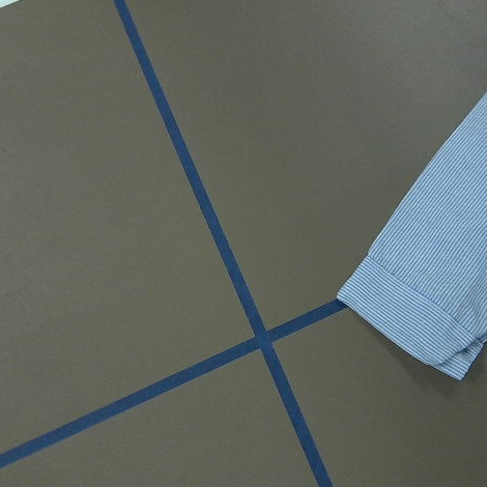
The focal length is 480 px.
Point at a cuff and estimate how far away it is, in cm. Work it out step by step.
Pixel: (391, 306)
Edges: (352, 276), (469, 364)
Span in the image = sqrt((469 - 352)^2 + (364 - 276)^2) = 146 px
True span: about 11.3 cm
Depth = focal length * true span / span in the image = 480 * 11.3 / 146 = 37.2 cm
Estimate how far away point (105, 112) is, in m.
0.440
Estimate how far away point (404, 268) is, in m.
0.393
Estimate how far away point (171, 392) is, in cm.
38.1
